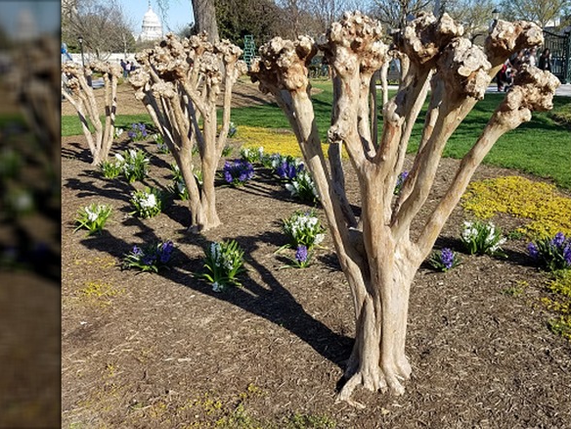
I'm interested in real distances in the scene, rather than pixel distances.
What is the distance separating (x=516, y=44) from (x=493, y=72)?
278mm

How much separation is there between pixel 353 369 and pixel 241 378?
76 cm

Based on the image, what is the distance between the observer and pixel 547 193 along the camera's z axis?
7.18 meters

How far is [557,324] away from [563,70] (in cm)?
2554

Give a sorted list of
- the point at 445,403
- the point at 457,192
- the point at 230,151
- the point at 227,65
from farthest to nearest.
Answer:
the point at 230,151 → the point at 227,65 → the point at 445,403 → the point at 457,192

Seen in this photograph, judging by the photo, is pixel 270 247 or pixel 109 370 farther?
pixel 270 247

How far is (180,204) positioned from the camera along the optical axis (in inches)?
311

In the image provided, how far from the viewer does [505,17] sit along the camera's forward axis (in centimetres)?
2874

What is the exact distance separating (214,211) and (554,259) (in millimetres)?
3981

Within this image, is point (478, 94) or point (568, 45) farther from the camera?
point (568, 45)

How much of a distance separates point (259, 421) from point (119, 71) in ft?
27.5

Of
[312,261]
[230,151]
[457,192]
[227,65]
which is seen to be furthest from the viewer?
[230,151]

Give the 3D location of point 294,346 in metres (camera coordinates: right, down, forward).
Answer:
(0.07, 0.97, 3.84)

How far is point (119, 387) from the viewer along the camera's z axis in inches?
141

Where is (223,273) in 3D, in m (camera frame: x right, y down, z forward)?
(-0.58, 0.55, 4.92)

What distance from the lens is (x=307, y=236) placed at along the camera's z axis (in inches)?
217

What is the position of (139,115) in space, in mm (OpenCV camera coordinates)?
(-4953, -3376, 18006)

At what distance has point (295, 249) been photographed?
572 centimetres

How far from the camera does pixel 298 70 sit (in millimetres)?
2639

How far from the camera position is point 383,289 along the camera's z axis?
3.01 meters

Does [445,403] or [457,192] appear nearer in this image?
[457,192]

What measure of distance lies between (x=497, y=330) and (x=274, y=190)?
4934 mm

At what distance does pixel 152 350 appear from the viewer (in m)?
4.03
